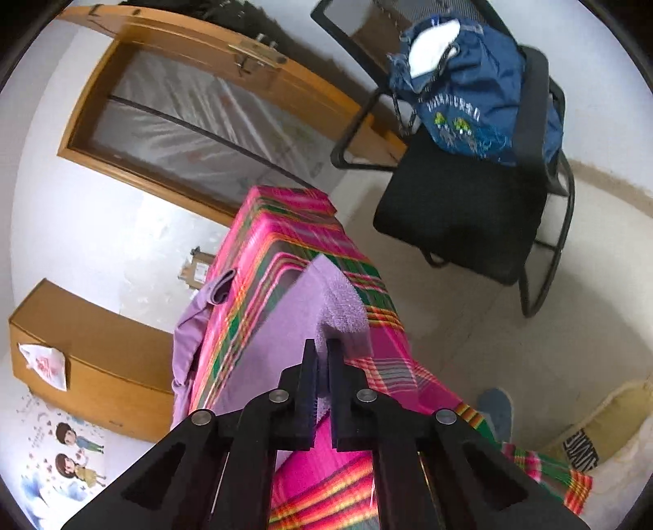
### I need to know which is nearer the camera, the black chair at column 461, row 204 or the point at column 260, row 162.
Between the black chair at column 461, row 204 and the point at column 260, row 162, the lens is nearest to the black chair at column 461, row 204.

### distance from camera to the point at column 477, row 304? No need to be exact.
The distance from the camera to the point at column 477, row 304 is 72 cm.

### the depth at the point at column 496, row 394? No need to be exact.
The z-distance from the camera to the point at column 496, row 394 is 55 cm.

### I'd like the distance from the camera to the point at column 440, row 292. No need to be exact.
From the viewpoint of this photo, the point at column 440, row 292 is 85 cm away.

